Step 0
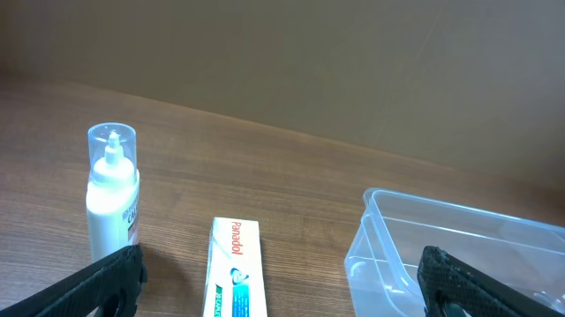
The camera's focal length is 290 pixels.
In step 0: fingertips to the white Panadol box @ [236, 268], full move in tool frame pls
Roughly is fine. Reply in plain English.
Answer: The fingertips need to go 42 mm left, 131 mm down and 118 mm forward.
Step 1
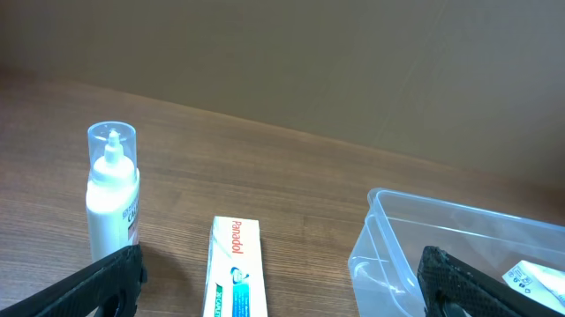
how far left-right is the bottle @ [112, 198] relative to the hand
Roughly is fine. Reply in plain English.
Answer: About 118 mm left, I think.
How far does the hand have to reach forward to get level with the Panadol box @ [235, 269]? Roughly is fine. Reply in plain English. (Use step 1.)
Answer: Roughly 116 mm ahead of the tips.
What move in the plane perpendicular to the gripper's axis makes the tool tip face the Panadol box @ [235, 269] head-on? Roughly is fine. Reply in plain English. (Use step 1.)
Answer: Jog 43 mm left and 130 mm down.
